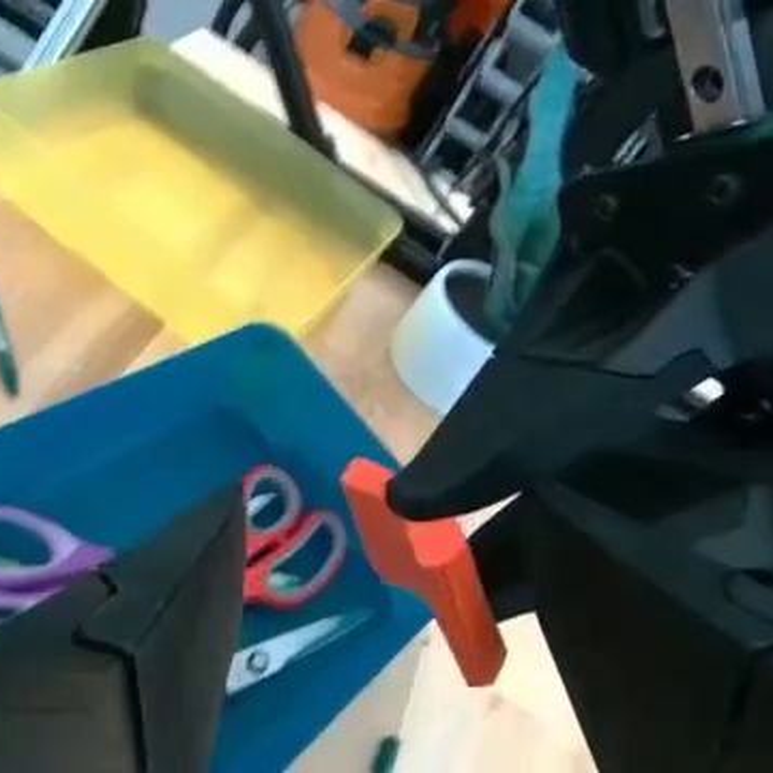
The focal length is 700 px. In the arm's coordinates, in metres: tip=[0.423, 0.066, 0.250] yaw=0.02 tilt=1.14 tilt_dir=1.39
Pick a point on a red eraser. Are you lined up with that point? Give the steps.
Red eraser: at (424, 563)
Spot straight below the gripper: (384, 509)
Offset right in the image ≈ 0.005 m
Offset up in the image ≈ -0.011 m
Image right, in the arm's axes = (cos(yaw), sin(yaw)) = (cos(0.02), sin(0.02)) = (1.000, 0.020)
Image up, in the arm's axes = (-sin(yaw), cos(yaw)) = (-0.020, 1.000)
Move = offset right × image right + offset up × image up = 0.005 × (1.000, 0.020) + (-0.011) × (-0.020, 1.000) = (0.005, -0.011) m
New position = tip + move = (0.423, 0.066) + (0.005, -0.011) = (0.428, 0.055) m
Length of the move = √(0.005² + (-0.011)²) = 0.012 m
Lined up (within 0.02 m)? 0.012 < 0.02, so yes
